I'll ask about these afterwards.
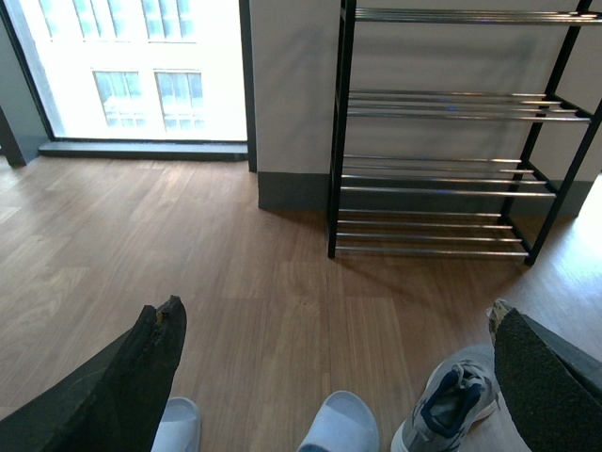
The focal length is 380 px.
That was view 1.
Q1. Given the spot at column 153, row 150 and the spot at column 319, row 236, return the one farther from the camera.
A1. The spot at column 153, row 150.

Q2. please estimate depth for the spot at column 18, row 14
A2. 1377 mm.

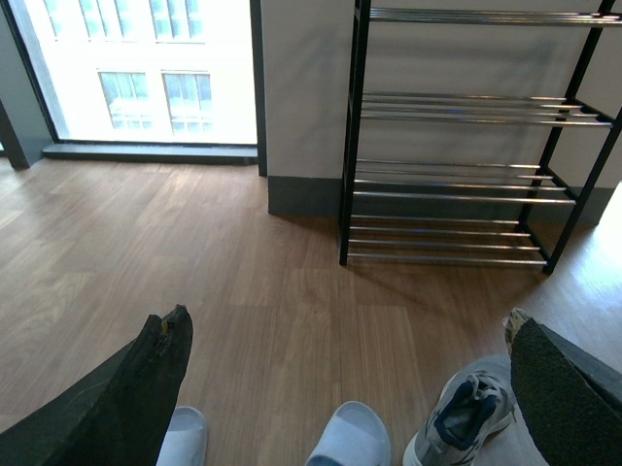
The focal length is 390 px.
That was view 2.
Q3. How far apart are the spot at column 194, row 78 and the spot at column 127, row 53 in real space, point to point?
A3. 266 mm.

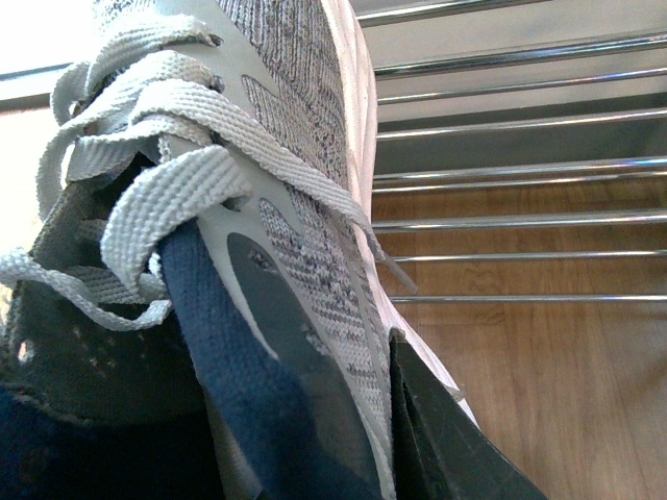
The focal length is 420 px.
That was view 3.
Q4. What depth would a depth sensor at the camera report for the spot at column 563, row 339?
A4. 522 mm.

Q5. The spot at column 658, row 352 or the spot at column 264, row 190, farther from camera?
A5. The spot at column 658, row 352.

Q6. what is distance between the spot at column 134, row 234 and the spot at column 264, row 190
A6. 22 mm.

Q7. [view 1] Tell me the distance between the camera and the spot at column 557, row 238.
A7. 1001 mm.

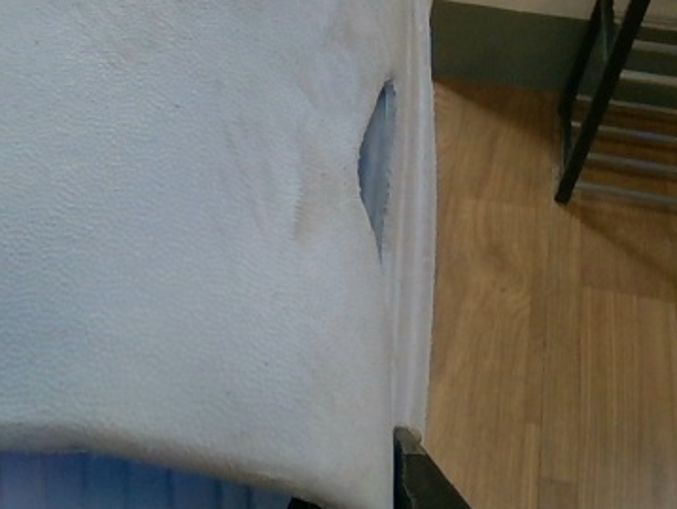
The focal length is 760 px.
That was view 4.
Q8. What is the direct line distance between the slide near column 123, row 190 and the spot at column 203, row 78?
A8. 16 mm.

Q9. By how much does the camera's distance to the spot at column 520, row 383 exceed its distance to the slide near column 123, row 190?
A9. 660 mm.

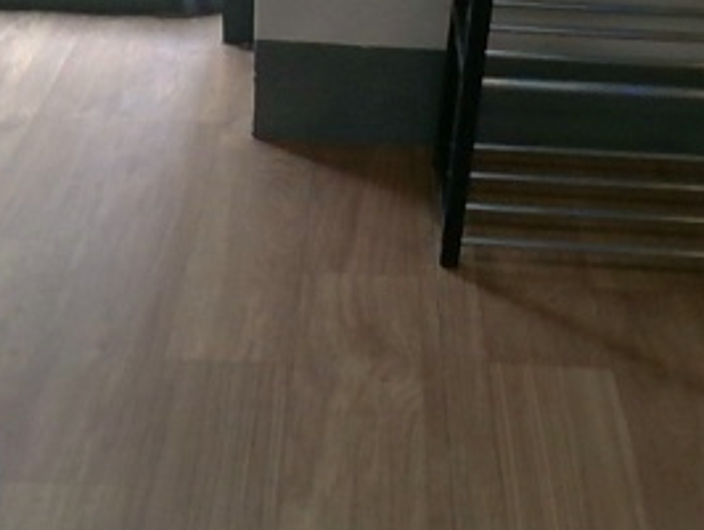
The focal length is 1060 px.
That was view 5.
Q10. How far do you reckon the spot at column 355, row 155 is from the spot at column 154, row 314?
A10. 340 mm.

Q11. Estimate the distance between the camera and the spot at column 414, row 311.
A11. 918 mm.

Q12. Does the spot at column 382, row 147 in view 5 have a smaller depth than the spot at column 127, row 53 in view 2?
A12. Yes.

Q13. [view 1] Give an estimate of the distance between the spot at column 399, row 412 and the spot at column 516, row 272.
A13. 493 mm.

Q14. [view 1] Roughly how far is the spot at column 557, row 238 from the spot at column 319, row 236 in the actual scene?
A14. 641 mm.

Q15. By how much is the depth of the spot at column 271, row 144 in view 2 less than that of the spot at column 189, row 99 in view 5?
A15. 244 mm.

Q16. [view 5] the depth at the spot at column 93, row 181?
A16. 1088 mm.

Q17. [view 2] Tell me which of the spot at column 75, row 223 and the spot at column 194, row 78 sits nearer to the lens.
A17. The spot at column 75, row 223.

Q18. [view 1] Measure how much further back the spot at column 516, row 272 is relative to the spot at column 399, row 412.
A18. 286 mm.

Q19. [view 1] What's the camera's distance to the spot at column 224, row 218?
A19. 1076 mm.

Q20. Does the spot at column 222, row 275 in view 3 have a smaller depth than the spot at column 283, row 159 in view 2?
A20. Yes.

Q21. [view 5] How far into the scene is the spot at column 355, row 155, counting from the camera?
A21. 1149 mm.

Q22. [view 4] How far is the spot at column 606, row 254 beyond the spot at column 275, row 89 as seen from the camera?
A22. 757 mm.

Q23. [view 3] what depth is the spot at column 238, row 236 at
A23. 65 mm.

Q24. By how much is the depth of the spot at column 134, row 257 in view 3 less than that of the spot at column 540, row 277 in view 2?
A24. 832 mm.

